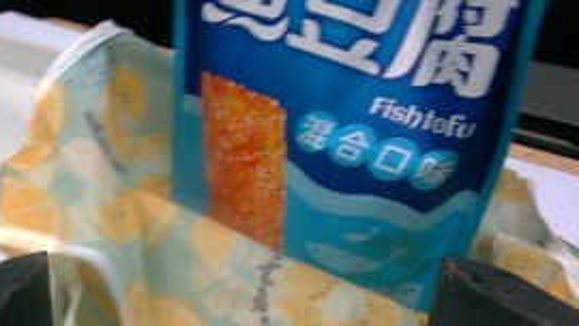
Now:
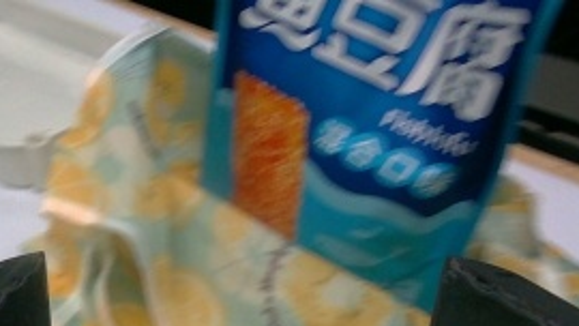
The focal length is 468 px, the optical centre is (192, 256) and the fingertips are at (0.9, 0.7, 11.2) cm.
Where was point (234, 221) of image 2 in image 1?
[216, 236]
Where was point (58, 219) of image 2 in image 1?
[15, 250]
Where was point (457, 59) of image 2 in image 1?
[445, 34]
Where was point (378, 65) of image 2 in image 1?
[361, 48]
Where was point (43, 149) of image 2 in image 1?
out of view
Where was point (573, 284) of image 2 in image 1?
out of view
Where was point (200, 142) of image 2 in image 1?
[168, 156]
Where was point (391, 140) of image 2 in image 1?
[377, 132]
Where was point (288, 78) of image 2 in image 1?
[260, 72]
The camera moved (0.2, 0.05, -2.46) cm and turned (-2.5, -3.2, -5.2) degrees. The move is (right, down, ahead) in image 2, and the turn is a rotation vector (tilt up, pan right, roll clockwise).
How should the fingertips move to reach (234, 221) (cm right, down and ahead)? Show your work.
Same point in image 1: (216, 236)
Lens distortion: small
Without the rotation = (216, 236) rotated by (2.5, 3.2, 5.2) degrees = (245, 219)
Shift in x = 245 - 234 = 11 px
Pixels from centre = 245 - 192 = 53 px
Depth = (focal length × move right - pixels from centre × move ahead) / shift = (468 × 0.2 - 53 × (-2.46)) / 11 = (93.6 - (-130.38)) / 11 = 223.98 / 11 = 20.4 cm
Right of the camera = (x - centre x) × depth / focal length = (234 - 192) × 20.4 / 468 = 1.8 cm
Down from the camera = (y - centre y) × depth / focal length = (221 - 256) × 20.4 / 468 = -1.5 cm
Offset = (right, down, depth) - fingertips = (1.8, -1.5, 20.4) - (0.9, 0.7, 11.2) = (0.9, -2.2, 9.2) cm
Would the fingertips close on that exact spot? no
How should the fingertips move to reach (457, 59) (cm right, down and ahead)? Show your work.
Same point in image 1: (445, 34)
Lens distortion: small
Without the rotation = (445, 34) rotated by (2.5, 3.2, 5.2) degrees = (507, 27)
Shift in x = 507 - 457 = 50 px
Pixels from centre = 507 - 192 = 315 px
Depth = (focal length × move right - pixels from centre × move ahead) / shift = (468 × 0.2 - 315 × (-2.46)) / 50 = (93.6 - (-774.9)) / 50 = 868.5 / 50 = 17.4 cm
Right of the camera ≈ 10.0 cm
Down from the camera ≈ -7.4 cm
Offset = (right, down, depth) - fingertips = (10.0, -7.4, 17.4) - (0.9, 0.7, 11.2) = (9.1, -8.1, 6.2) cm
Would the fingertips close on that exact spot? no
